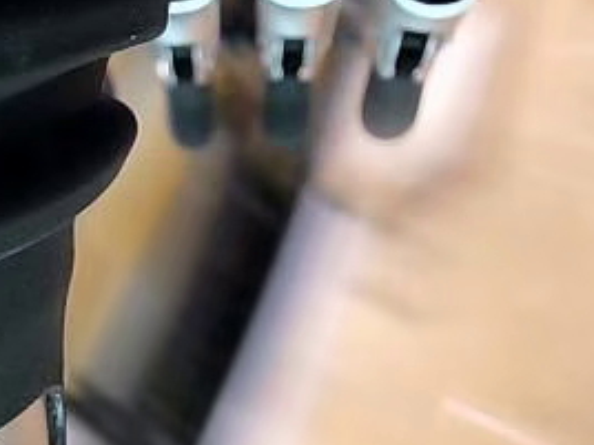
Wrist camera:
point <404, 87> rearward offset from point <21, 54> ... 4.6 inches
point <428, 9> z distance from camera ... 5.5 inches
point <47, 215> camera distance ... 2.4 inches
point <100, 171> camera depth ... 2.6 inches
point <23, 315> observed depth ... 2.7 inches
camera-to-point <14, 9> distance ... 1.9 inches
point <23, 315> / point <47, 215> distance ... 0.6 inches
